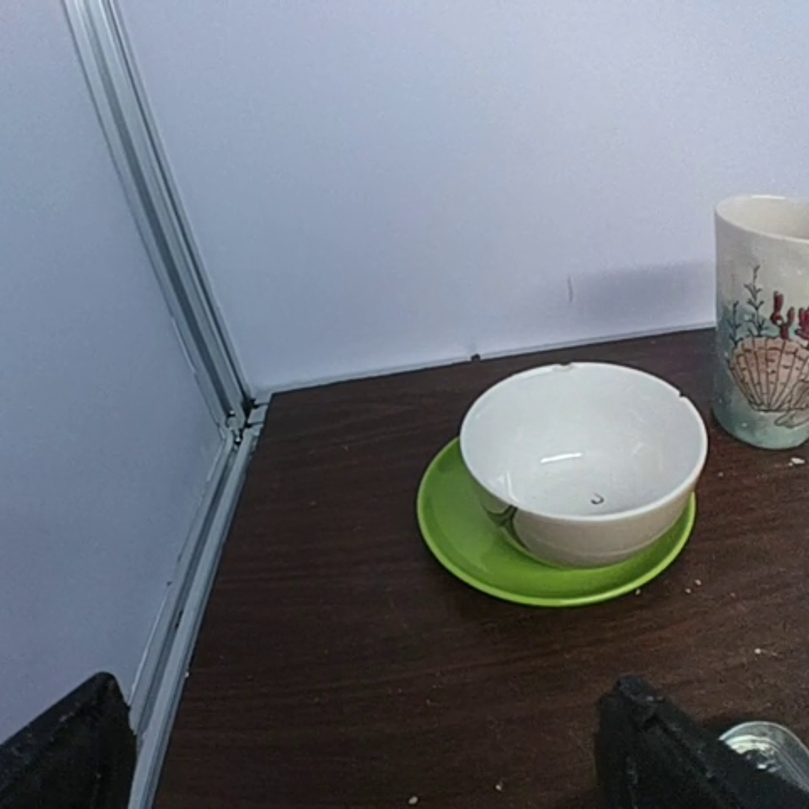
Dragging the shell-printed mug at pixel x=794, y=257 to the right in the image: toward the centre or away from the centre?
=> away from the centre
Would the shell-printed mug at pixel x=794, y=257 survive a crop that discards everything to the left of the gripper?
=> yes
